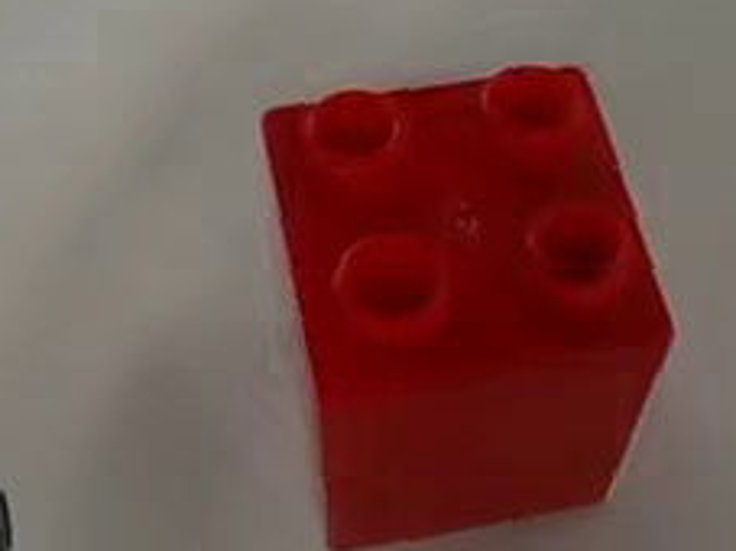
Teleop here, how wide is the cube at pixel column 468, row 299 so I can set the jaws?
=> Something like 3.2cm.
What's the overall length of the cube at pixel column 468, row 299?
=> It comes to about 4.5cm.
